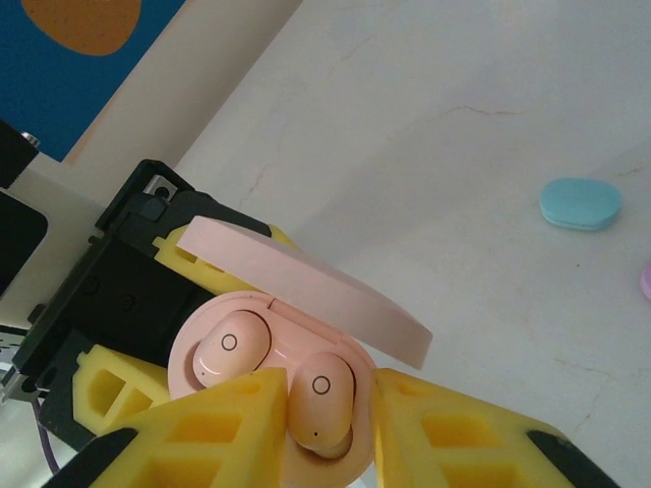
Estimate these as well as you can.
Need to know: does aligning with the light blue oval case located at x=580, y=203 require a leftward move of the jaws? No.
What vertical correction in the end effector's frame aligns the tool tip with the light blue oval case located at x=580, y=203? 4.8 centimeters down.
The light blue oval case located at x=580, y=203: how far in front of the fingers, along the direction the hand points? Around 24.7 centimeters.
